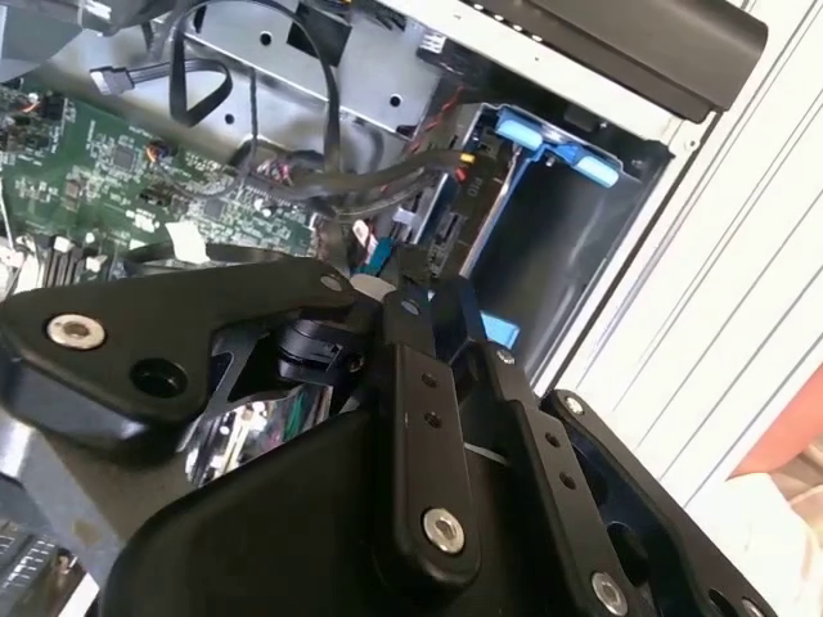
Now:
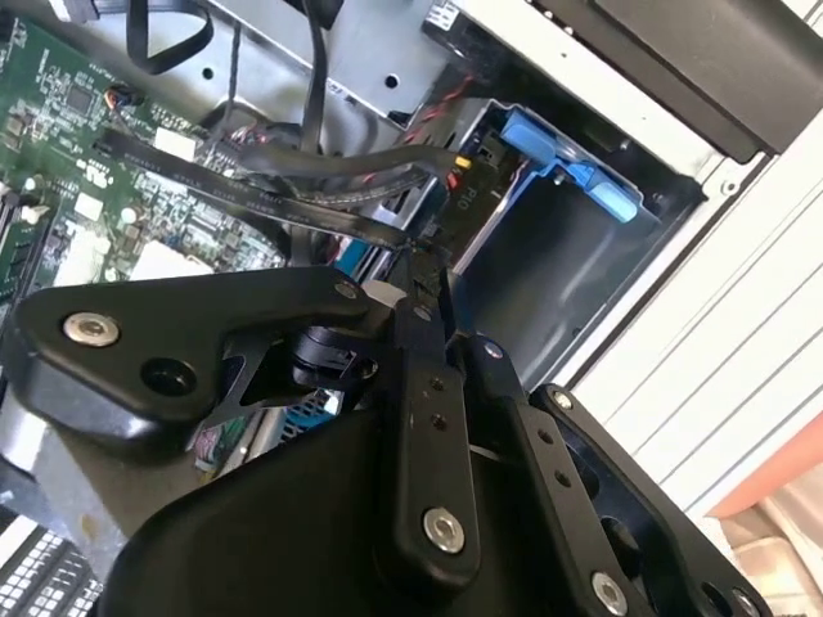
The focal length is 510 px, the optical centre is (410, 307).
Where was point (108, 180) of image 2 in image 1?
[155, 225]
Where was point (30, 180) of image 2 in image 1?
[89, 234]
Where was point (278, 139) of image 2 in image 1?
[298, 166]
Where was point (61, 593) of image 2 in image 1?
hidden
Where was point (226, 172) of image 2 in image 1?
[257, 202]
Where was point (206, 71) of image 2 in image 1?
[227, 117]
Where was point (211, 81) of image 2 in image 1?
[233, 125]
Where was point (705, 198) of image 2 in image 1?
[672, 156]
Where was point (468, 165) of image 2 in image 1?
[472, 159]
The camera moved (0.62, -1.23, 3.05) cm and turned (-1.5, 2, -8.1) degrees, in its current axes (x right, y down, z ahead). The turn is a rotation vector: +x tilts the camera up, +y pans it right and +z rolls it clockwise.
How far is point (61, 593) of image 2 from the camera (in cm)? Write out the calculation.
Same point in image 1: hidden, so can't triangulate
Estimated depth ≈ 31.6 cm
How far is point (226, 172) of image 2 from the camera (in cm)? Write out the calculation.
Same point in image 1: (257, 202)
Lens distortion: small
With the camera's turn undone = (257, 202) rotated by (1.5, -2, 8.1) degrees = (254, 165)
Parallax in x = 254 - 226 = 28 px
Pixels from centre = 254 - 410 = -156 px
Depth = (focal length · move right - pixels from centre · move ahead) / parallax = (510 · 0.62 - (-156) · 3.05) / 28 = (316.2 - (-475.8)) / 28 = 792 / 28 = 28.3 cm
